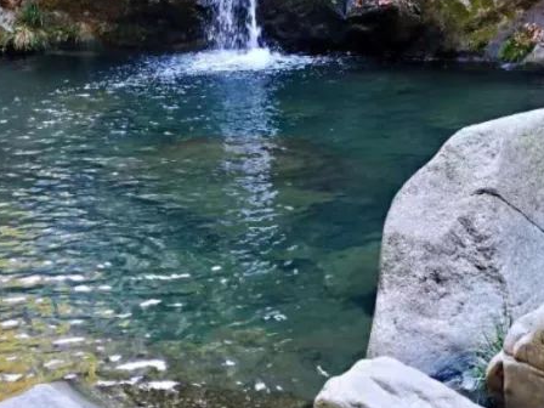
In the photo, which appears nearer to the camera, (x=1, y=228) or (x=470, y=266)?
(x=470, y=266)

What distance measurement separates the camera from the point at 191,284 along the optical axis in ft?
20.9

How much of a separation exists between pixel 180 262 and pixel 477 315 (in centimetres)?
271

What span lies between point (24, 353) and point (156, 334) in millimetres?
788

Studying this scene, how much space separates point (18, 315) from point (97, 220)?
1.92m

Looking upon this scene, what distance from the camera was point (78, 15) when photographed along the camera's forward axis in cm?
1830

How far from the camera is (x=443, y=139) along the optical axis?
9678 mm

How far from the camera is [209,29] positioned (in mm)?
17412

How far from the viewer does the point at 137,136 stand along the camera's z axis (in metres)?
10.7

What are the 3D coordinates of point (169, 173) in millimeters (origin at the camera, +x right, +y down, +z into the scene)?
(-1080, -343, 9119)

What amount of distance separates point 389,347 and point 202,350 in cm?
121

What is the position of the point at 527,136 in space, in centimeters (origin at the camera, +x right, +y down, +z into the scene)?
(156, -41, 504)

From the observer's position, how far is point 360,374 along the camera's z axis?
4168 millimetres

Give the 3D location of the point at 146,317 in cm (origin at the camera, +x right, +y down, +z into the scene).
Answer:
(-83, 74, 586)

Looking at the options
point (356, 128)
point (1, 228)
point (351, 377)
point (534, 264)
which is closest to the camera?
point (351, 377)

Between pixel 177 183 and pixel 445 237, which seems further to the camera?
pixel 177 183

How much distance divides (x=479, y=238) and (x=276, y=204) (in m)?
3.34

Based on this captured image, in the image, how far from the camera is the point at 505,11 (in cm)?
1409

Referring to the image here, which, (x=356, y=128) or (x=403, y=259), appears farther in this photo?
(x=356, y=128)

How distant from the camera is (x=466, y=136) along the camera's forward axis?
5.11m

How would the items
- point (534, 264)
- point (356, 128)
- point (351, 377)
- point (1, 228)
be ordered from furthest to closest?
1. point (356, 128)
2. point (1, 228)
3. point (534, 264)
4. point (351, 377)

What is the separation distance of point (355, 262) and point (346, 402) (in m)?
2.67

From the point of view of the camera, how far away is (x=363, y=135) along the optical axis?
33.6ft
